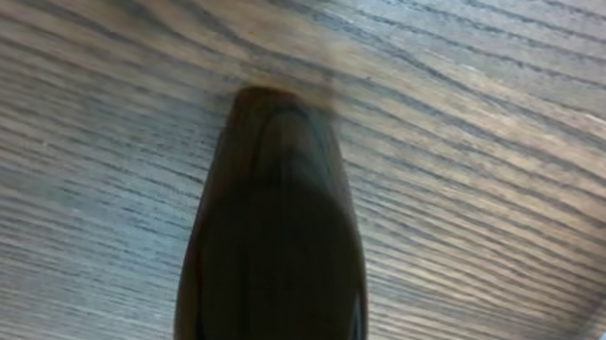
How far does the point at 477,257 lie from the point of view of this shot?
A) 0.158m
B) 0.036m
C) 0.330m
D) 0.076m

A)

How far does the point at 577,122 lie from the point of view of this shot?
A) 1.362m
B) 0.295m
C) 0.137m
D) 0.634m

C)

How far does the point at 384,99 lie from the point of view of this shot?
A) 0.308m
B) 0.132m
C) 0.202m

B)

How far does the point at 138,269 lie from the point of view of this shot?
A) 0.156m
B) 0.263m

A)

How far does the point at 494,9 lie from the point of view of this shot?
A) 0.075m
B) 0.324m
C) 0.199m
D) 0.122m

D)

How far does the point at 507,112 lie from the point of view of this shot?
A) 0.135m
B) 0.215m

A)

